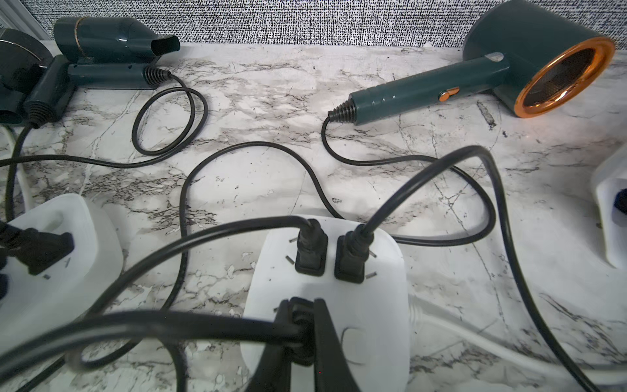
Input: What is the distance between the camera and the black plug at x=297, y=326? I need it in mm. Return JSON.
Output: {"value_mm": 78}
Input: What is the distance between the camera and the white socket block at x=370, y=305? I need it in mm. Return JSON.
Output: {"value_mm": 117}
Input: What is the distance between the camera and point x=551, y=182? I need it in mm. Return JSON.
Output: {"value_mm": 195}
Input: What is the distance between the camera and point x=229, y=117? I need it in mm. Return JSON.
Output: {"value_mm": 275}
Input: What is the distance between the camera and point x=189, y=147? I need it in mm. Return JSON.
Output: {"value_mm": 251}
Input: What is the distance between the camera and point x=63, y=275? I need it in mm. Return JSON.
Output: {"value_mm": 152}
